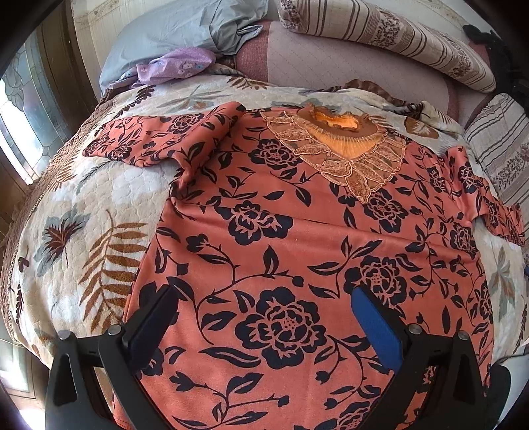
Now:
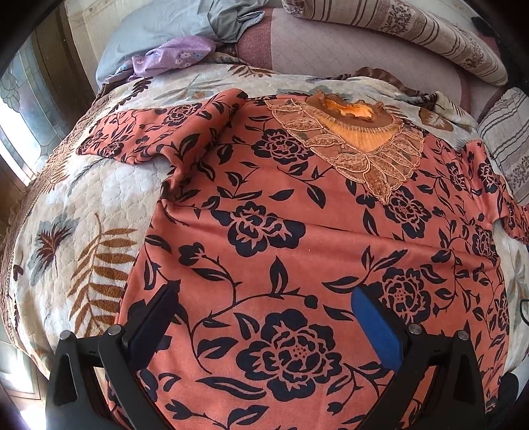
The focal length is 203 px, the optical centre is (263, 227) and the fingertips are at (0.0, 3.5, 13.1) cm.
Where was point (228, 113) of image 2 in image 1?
[228, 124]
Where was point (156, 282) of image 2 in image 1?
[166, 266]
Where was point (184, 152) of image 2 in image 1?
[192, 157]
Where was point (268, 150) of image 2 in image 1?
[263, 158]
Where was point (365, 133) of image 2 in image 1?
[349, 142]
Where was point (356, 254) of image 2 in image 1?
[337, 243]
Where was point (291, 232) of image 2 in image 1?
[281, 224]
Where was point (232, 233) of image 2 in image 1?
[232, 225]
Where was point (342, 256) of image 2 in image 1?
[325, 245]
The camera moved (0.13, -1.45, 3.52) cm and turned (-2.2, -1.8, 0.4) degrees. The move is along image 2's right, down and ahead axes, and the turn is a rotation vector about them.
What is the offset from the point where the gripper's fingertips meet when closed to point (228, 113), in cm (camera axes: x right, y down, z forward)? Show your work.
Same point in image 1: (228, 124)
Lens distortion: too large to triangulate
Depth by eye ≈ 22.8 cm
Right of the camera ≈ -4.5 cm
Down from the camera ≈ -14.5 cm
Offset = (right, down, depth) - fingertips = (-4.5, -14.5, 22.8) - (0.0, 3.5, 13.1) = (-4.5, -18.0, 9.7) cm
Would the fingertips close on that exact spot? no
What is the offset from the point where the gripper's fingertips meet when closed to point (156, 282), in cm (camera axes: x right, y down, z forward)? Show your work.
Same point in image 1: (166, 266)
Lens distortion: too large to triangulate
Depth by eye ≈ 14.9 cm
Right of the camera ≈ -9.0 cm
Down from the camera ≈ 4.6 cm
Offset = (right, down, depth) - fingertips = (-9.0, 4.6, 14.9) - (0.0, 3.5, 13.1) = (-9.0, 1.1, 1.8) cm
Would the fingertips close on that exact spot? no
